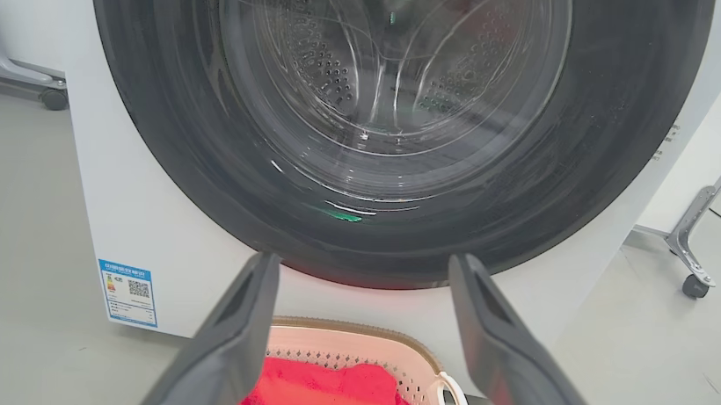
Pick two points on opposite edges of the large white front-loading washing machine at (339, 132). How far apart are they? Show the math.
Physical size ≈ 59.2 cm
Opposite edges: (75, 132), (689, 132)
Size in the image = 689 - 75 = 614 px
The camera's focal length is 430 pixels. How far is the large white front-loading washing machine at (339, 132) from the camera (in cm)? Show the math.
Depth = focal length × physical size / size in the image = 430 × 59.2 / 614 = 41.5 cm
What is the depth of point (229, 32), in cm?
38.2
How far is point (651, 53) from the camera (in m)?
0.314
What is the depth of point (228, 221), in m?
0.435
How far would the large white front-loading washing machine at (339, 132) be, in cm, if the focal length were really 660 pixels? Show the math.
Depth = focal length × physical size / size in the image = 660 × 59.2 / 614 = 63.6 cm
